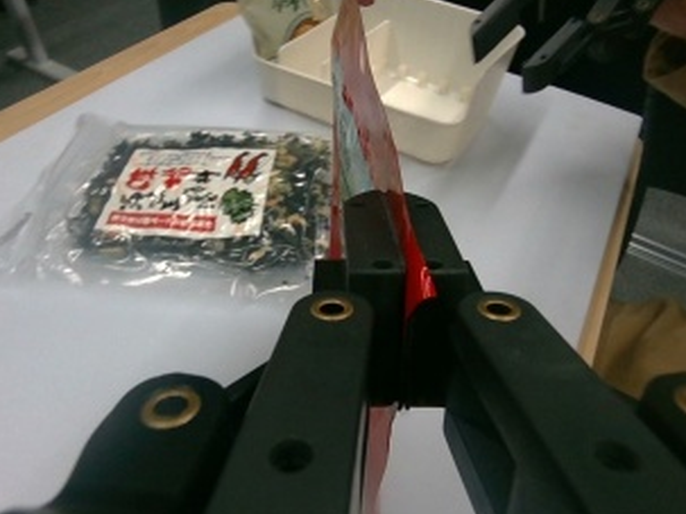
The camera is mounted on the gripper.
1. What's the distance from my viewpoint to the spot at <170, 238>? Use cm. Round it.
Roughly 35 centimetres from the viewpoint.
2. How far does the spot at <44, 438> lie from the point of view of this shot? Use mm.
Maybe 274 millimetres.
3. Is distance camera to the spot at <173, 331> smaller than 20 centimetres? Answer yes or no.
No.
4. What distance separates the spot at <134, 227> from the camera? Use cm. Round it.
The camera is 36 centimetres from the spot at <134, 227>.
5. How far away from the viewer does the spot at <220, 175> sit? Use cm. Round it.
Maybe 39 centimetres.
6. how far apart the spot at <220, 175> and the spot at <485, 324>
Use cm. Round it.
I get 35 centimetres.
